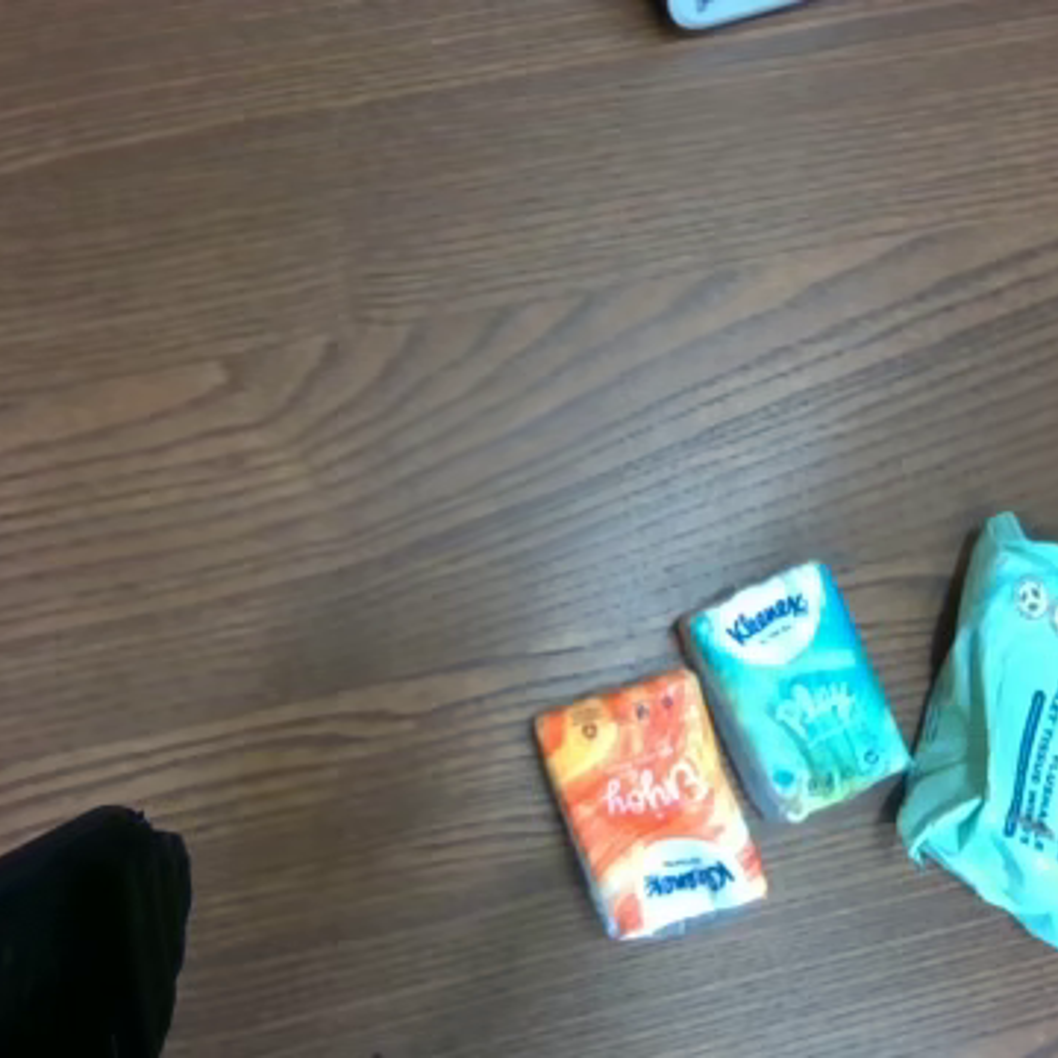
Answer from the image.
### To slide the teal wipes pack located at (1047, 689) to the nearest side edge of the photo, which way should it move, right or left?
right

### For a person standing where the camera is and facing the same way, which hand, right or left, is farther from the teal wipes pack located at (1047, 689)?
left

